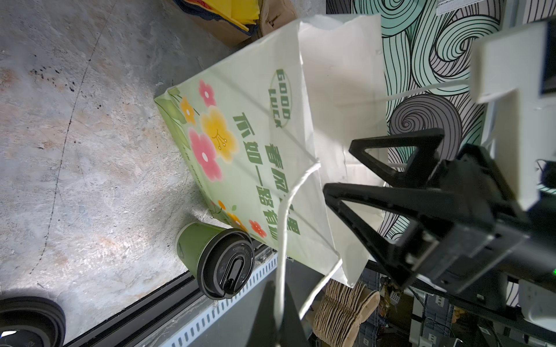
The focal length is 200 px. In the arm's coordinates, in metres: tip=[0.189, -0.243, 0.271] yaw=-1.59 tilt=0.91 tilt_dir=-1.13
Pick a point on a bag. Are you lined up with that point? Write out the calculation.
Bag: at (276, 109)
Going straight down, the gripper lands at: (128, 203)
Offset right in the picture: about 0.032 m
Offset up in the picture: about 0.088 m
Picture right, in the arm's axes = (cos(yaw), sin(yaw)) = (cos(-1.59), sin(-1.59)) = (-0.019, -1.000)
Picture up, in the arm's axes = (-sin(yaw), cos(yaw)) = (1.000, -0.019)
Move = offset right * picture right + offset up * picture up = 0.032 * (-0.019, -1.000) + 0.088 * (1.000, -0.019) = (0.087, -0.034) m
Goal = tip + move = (0.189, -0.243) + (0.087, -0.034) = (0.276, -0.277) m
Distance to move = sqrt(0.087^2 + (-0.034)^2) = 0.093 m
Lined up (within 0.02 m)? 0.093 >= 0.02, so no
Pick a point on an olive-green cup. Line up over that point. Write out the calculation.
Olive-green cup: at (215, 249)
Going straight down, the gripper lands at: (128, 203)
Offset right in the picture: about 0.065 m
Offset up in the picture: about -0.055 m
Picture right, in the arm's axes = (cos(yaw), sin(yaw)) = (cos(-1.59), sin(-1.59)) = (-0.019, -1.000)
Picture up, in the arm's axes = (-sin(yaw), cos(yaw)) = (1.000, -0.019)
Move = offset right * picture right + offset up * picture up = 0.065 * (-0.019, -1.000) + (-0.055) * (1.000, -0.019) = (-0.056, -0.064) m
Goal = tip + move = (0.189, -0.243) + (-0.056, -0.064) = (0.133, -0.307) m
Distance to move = sqrt((-0.056)^2 + (-0.064)^2) = 0.085 m
Lined up before the move (within 0.02 m)? 0.085 >= 0.02, so no
